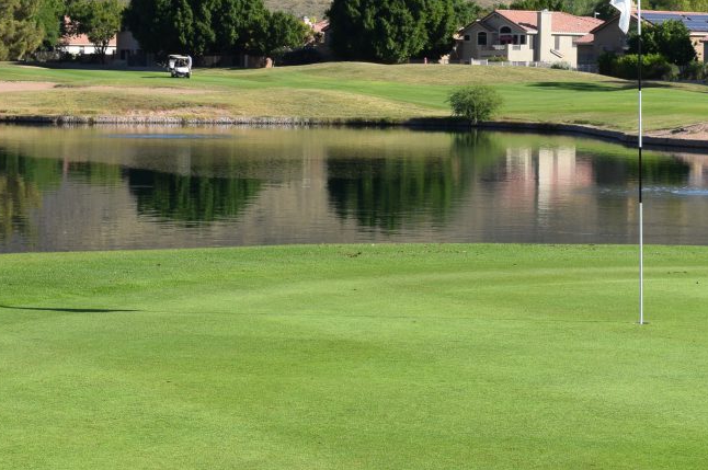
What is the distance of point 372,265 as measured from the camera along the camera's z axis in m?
25.7

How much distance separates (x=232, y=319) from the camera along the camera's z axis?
57.7ft

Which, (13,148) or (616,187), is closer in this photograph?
(616,187)

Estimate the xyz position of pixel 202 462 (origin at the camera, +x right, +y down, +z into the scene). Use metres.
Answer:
(-0.98, 1.49, 10.59)

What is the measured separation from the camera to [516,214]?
1741 inches

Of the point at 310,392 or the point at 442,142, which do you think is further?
the point at 442,142

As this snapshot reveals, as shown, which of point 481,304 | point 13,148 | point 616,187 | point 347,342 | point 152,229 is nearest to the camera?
point 347,342

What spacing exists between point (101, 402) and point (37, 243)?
25.7m

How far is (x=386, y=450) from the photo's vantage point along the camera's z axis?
10.7 meters

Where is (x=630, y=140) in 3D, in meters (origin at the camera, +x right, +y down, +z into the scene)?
(13.61, -4.62, 76.64)

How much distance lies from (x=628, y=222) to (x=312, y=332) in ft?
86.1

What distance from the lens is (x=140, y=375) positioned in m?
13.8

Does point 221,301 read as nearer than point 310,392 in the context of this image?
No

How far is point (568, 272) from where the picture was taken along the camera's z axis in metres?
23.9

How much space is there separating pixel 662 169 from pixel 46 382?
51172 mm

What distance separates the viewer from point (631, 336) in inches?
618

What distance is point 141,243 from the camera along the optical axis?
122ft

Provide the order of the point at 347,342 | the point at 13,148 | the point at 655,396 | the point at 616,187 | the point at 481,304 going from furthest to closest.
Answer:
the point at 13,148 > the point at 616,187 > the point at 481,304 > the point at 347,342 > the point at 655,396

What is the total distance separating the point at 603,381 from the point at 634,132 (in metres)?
64.8

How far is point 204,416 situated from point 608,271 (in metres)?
13.2

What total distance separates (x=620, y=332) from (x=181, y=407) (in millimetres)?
5455

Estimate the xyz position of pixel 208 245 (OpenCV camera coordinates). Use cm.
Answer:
(-326, 23, 3624)

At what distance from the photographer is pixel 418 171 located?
60.7m
